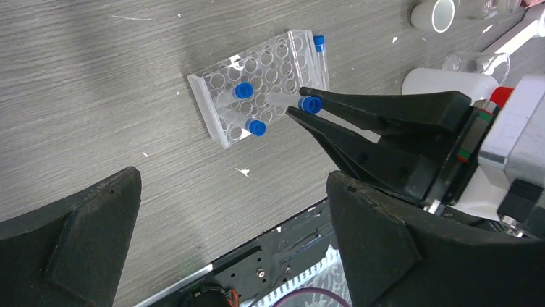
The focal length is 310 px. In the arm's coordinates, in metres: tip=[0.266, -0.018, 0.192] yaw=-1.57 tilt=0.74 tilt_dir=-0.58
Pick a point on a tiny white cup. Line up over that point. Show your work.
Tiny white cup: at (433, 14)
Spot straight below the gripper: (152, 109)
Offset right in the picture ~ 0.357 m
Offset up in the picture ~ 0.100 m
Picture right, in the arm's axes = (cos(yaw), sin(yaw)) = (cos(-1.57), sin(-1.57)) = (0.001, -1.000)
Picture up, in the arm's axes = (-sin(yaw), cos(yaw)) = (1.000, 0.001)
Move = offset right * picture right + offset up * picture up = 0.357 * (0.001, -1.000) + 0.100 * (1.000, 0.001) = (0.100, -0.357) m
New position = tip + move = (0.266, -0.018) + (0.100, -0.357) = (0.366, -0.375) m
Distance to move = sqrt(0.100**2 + (-0.357)**2) = 0.371 m
Lined up already (within 0.02 m)? 0.371 >= 0.02, so no
